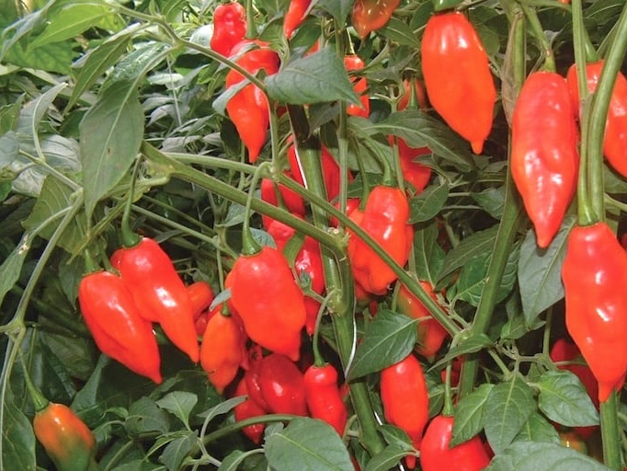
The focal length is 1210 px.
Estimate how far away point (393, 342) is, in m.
0.586
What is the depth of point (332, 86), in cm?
47.7
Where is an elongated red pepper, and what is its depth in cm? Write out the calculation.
Position in the image: (545, 153)
Edge pixels: (541, 72), (545, 246)
Size in pixels = sqrt((545 - 541)^2 + (246 - 72)^2) = 174 px
Physical size: about 6.6 cm
Distance from the camera = focal length * physical size / size in pixels = 1210 * 6.6 / 174 = 45.9 cm
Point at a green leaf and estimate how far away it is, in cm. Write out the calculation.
Position in the image: (109, 140)
Edge pixels: (88, 214), (127, 82)
Size in pixels = sqrt((127 - 88)^2 + (214 - 82)^2) = 138 px
Physical size: about 5.4 cm
Distance from the camera = focal length * physical size / size in pixels = 1210 * 5.4 / 138 = 47.3 cm
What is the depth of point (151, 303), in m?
0.574
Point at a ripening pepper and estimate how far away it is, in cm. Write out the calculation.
Position in the image: (602, 304)
Edge pixels: (591, 226), (615, 390)
Size in pixels = sqrt((615 - 591)^2 + (390 - 226)^2) = 166 px
Physical size: about 6.2 cm
Distance from the camera = focal length * physical size / size in pixels = 1210 * 6.2 / 166 = 45.2 cm
